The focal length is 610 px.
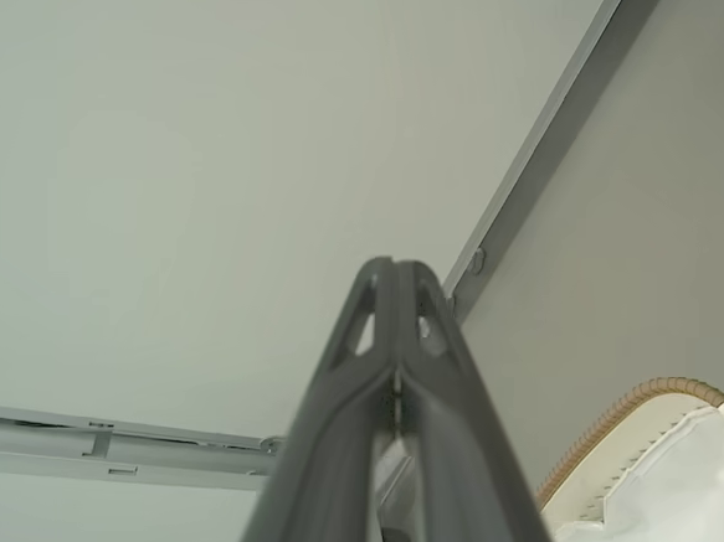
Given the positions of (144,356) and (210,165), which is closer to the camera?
(210,165)

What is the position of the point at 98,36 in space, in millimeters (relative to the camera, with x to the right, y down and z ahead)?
(-275, -245, 621)

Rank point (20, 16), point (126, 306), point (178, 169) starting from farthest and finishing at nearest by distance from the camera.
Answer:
point (126, 306)
point (178, 169)
point (20, 16)

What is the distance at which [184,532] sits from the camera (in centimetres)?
82.8

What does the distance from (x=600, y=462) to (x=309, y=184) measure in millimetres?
456

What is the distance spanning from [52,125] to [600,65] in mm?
675

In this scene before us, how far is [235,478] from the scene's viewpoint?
0.923m

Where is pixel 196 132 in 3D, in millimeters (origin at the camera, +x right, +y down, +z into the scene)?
(-192, -162, 701)

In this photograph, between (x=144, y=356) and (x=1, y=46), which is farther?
(x=144, y=356)

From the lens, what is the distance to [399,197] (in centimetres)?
79.6

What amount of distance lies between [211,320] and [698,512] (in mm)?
627

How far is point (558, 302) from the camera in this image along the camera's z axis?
773 mm

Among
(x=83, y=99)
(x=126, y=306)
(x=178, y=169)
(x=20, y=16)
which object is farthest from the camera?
(x=126, y=306)

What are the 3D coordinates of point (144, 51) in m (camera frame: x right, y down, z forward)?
(-0.232, -0.235, 0.638)

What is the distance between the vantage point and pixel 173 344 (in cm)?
88.7

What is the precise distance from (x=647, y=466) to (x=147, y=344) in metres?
0.662

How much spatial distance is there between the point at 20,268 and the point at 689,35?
2.763ft

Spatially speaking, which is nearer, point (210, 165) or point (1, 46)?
point (1, 46)

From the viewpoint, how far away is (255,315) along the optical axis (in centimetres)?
87.9

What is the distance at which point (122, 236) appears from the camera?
2.518 ft

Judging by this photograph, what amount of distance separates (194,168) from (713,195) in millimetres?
567

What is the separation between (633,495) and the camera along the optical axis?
19.80 inches

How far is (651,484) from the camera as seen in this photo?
49.5 centimetres
